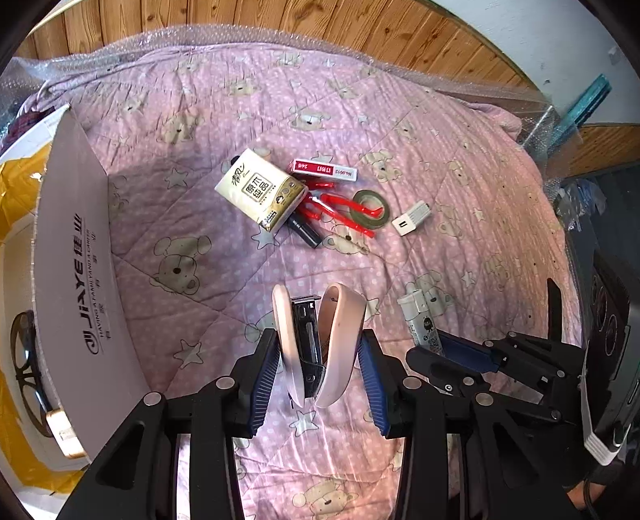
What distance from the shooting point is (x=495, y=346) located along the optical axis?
0.135m

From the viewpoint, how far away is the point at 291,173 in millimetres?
247

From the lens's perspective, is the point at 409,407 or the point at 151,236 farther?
the point at 151,236

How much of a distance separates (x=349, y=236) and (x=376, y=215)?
43 mm

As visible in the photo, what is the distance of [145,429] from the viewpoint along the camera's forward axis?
0.047 m

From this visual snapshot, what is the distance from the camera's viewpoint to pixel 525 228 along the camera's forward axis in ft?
1.394

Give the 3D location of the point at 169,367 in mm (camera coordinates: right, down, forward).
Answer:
(-133, 93, 176)

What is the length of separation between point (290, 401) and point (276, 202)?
0.181 m

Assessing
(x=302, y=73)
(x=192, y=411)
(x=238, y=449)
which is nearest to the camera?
(x=192, y=411)

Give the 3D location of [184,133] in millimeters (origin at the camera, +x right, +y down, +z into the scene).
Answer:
(-170, -163, 253)

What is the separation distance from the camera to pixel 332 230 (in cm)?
26.9

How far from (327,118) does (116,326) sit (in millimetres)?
367

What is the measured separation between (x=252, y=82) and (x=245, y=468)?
50.5cm

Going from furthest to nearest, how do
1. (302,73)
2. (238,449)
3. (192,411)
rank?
(302,73) → (238,449) → (192,411)

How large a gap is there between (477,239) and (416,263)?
15.4cm

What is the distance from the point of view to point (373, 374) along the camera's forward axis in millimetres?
87

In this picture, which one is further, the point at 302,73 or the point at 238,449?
the point at 302,73

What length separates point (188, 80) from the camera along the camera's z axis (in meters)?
0.288

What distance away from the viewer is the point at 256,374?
82 millimetres

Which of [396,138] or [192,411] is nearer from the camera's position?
[192,411]

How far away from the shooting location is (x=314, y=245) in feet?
0.817

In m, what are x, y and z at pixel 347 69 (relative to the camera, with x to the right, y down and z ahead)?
(0.058, -0.398, 0.407)

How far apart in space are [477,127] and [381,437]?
72.5 centimetres
